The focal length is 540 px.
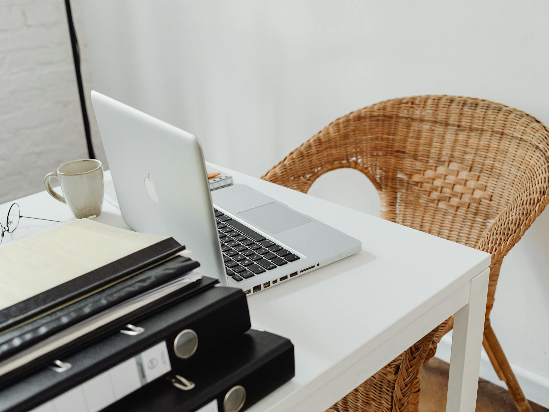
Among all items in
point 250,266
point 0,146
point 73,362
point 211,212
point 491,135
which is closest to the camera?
point 73,362

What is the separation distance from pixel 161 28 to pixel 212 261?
1.70 metres

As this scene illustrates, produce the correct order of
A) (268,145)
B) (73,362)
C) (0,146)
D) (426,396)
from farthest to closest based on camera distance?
1. (0,146)
2. (268,145)
3. (426,396)
4. (73,362)

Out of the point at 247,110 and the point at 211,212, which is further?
the point at 247,110

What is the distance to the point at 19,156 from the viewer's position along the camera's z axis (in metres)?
2.37

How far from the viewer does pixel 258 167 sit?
1951mm

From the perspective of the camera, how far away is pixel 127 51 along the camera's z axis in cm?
232

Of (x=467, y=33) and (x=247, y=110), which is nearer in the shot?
(x=467, y=33)

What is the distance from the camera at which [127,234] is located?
678mm

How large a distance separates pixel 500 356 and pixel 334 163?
59 cm

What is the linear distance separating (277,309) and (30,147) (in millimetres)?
2071

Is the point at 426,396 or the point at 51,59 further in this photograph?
the point at 51,59

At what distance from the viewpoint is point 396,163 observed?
4.30 feet

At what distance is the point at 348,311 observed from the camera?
0.66 metres

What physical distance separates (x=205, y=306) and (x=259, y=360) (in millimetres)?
74

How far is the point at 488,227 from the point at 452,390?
46 cm

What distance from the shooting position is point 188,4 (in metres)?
1.98

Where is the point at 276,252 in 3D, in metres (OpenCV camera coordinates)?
(0.00, 0.07, 0.77)

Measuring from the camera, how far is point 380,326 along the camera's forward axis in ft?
2.06

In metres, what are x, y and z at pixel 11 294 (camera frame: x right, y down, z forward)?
(-0.27, 0.09, 0.55)

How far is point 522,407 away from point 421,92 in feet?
2.66

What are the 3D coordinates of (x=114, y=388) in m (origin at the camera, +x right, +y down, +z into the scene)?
(-0.14, 0.16, 0.47)

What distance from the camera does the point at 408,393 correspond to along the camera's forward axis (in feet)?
2.94
